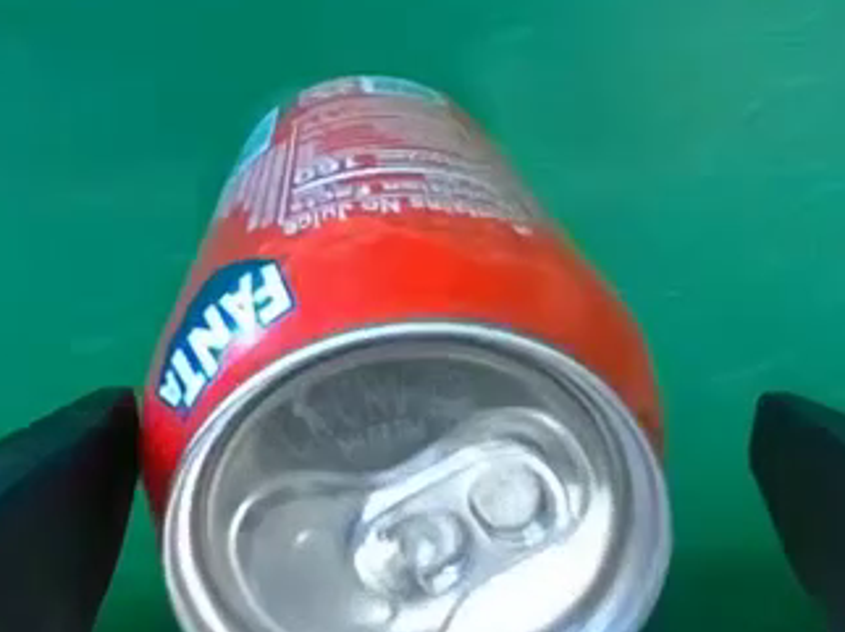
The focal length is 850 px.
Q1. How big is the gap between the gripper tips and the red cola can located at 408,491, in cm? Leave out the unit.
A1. 1.7

